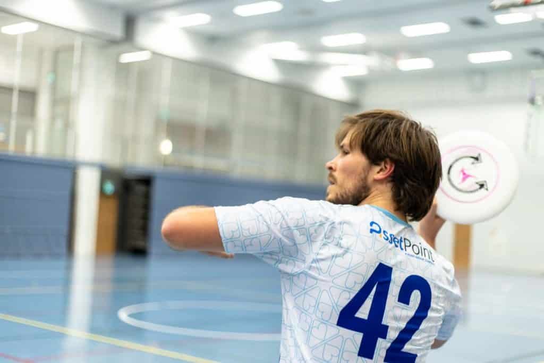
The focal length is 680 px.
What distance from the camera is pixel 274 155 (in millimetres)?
30953

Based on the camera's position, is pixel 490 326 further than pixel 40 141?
No

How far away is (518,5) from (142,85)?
1688 centimetres

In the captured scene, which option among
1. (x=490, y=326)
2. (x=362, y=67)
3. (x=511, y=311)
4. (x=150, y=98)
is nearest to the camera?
(x=490, y=326)

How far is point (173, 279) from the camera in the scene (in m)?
16.6

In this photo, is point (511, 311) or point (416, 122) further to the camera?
point (511, 311)

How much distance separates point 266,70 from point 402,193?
92.1 feet

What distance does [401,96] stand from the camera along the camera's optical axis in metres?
33.0

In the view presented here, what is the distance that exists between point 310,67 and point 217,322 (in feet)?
75.3

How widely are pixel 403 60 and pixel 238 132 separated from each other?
7534mm

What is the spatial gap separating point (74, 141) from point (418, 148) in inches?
862

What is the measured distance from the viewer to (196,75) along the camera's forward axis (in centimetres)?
2727

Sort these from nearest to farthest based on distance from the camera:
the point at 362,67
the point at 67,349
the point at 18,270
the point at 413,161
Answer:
the point at 413,161 < the point at 67,349 < the point at 18,270 < the point at 362,67

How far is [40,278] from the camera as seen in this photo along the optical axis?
1498cm

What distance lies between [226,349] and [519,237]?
2389 centimetres

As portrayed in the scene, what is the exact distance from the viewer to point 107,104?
2462 cm

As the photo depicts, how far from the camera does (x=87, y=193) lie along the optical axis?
2422 cm

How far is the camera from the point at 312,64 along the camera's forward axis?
31594 millimetres

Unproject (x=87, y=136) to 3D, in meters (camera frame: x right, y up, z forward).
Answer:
(-6.48, 1.57, 24.03)

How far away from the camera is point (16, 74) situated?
21.5 m

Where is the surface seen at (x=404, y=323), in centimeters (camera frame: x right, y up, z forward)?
(43, -46, 221)

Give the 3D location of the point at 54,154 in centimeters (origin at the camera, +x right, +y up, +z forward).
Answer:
(-704, 86, 2216)

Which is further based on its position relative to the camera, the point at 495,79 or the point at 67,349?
the point at 495,79
